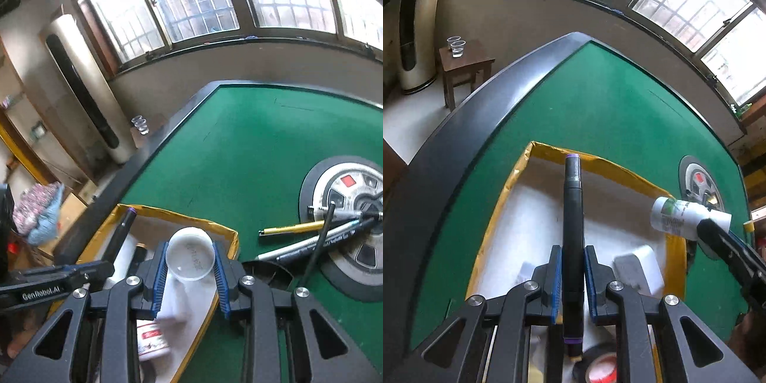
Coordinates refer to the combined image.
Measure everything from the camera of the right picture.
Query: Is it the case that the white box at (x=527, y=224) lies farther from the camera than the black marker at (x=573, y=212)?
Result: yes
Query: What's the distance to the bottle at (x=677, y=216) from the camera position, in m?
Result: 0.134 metres
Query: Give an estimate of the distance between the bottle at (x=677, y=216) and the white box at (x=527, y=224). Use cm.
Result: 13.0 centimetres
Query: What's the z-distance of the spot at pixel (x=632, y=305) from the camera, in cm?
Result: 6.1 centimetres
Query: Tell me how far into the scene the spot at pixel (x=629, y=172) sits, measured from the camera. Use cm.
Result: 17.3 centimetres
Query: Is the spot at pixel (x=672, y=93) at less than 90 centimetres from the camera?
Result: yes
